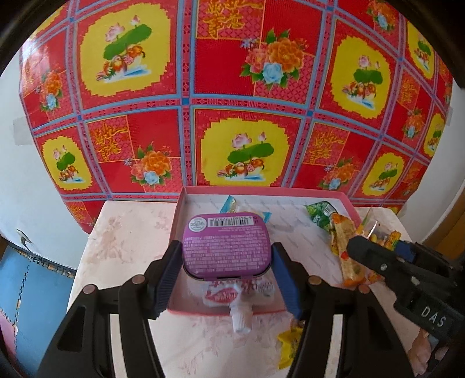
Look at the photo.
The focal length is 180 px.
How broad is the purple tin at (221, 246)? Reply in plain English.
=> A gripper closing on the purple tin at (221, 246) needs an opening of about 5.6 centimetres.
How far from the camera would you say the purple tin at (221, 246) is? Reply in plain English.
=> The purple tin at (221, 246) sits 11.0 centimetres from the camera.
